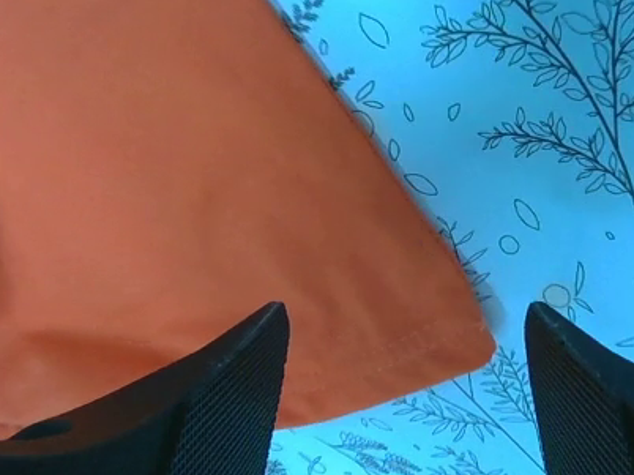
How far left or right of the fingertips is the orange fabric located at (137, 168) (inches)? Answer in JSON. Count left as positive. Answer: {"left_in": 3.5}
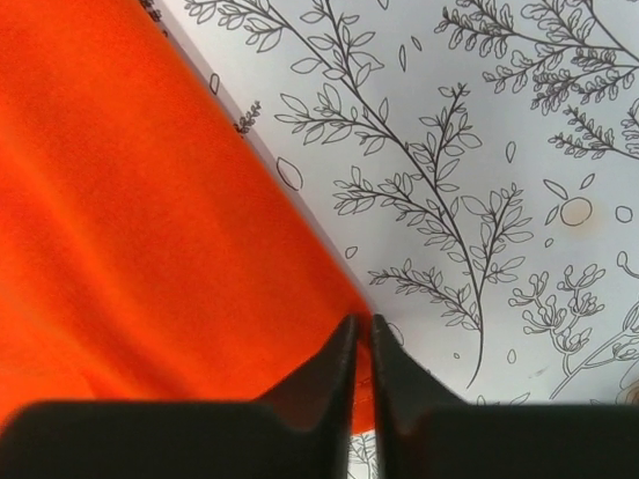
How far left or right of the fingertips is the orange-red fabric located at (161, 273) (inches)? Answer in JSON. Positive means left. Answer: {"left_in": 2.4}
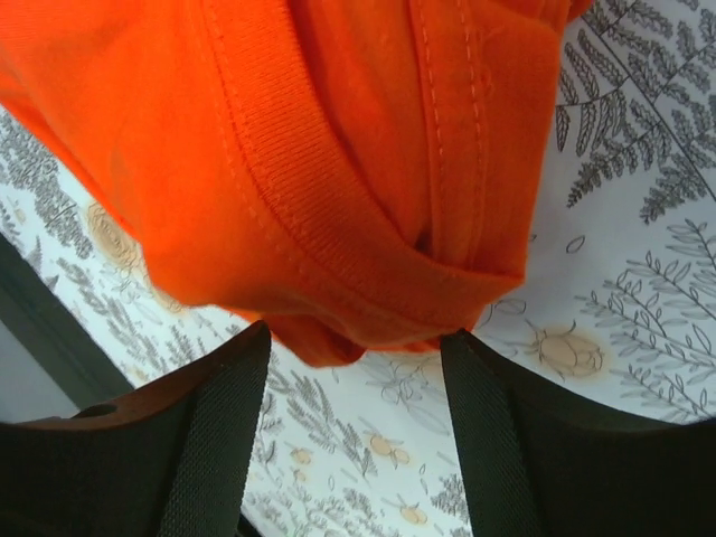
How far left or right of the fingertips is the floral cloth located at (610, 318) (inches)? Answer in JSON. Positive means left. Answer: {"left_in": -3.1}
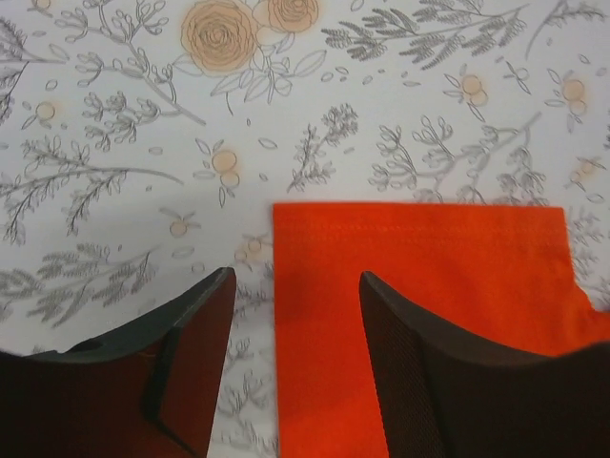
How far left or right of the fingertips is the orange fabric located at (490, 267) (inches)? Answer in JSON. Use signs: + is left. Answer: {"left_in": -4.1}
